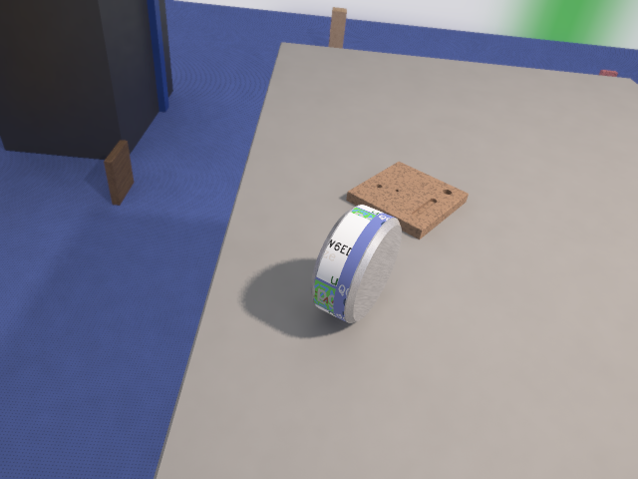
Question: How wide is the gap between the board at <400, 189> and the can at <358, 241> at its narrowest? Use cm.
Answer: 7.7cm.

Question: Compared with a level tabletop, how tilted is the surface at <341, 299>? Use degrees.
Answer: 88°.

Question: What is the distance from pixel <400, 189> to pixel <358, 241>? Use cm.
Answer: 20.5cm.

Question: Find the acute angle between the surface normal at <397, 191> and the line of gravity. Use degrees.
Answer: 0°.

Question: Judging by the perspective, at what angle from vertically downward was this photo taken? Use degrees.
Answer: 52°.

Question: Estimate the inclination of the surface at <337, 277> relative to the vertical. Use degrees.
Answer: 22°.

